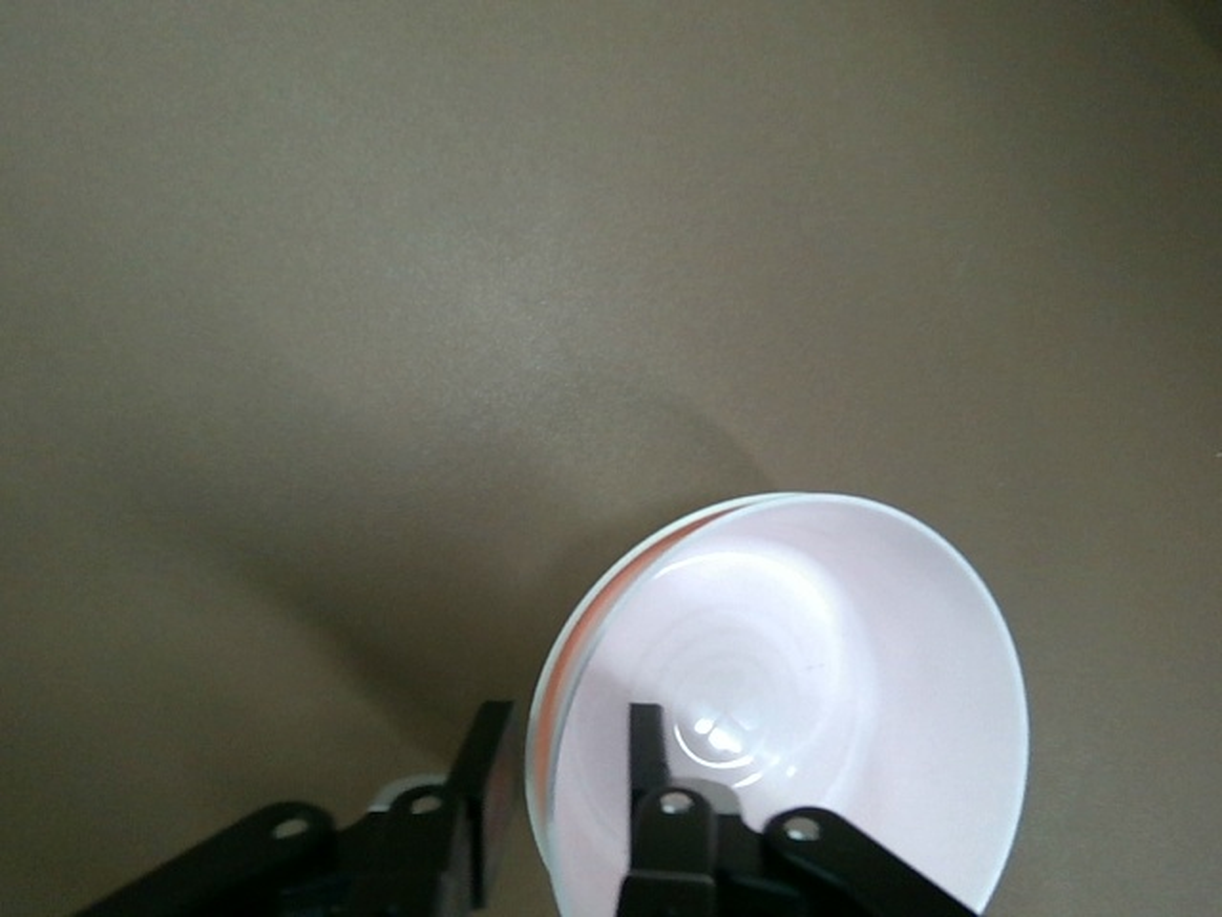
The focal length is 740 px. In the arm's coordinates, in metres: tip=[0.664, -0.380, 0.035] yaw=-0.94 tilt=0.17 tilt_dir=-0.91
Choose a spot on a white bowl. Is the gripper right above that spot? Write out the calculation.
White bowl: at (550, 734)
Spot straight below the gripper: (570, 746)
Error right in the picture: about -0.004 m
Error up in the picture: about 0.004 m
Picture right, in the arm's axes = (cos(yaw), sin(yaw)) = (cos(-0.94), sin(-0.94)) = (0.590, -0.808)
Picture up, in the arm's axes = (-sin(yaw), cos(yaw)) = (0.808, 0.590)
Move = error right * picture right + error up * picture up = -0.004 * (0.590, -0.808) + 0.004 * (0.808, 0.590) = (0.001, 0.006) m
New position = tip + move = (0.664, -0.380) + (0.001, 0.006) = (0.665, -0.374) m
Length of the move = sqrt(0.001^2 + 0.006^2) = 0.006 m
Lined up (within 0.02 m)? 0.006 < 0.02, so yes
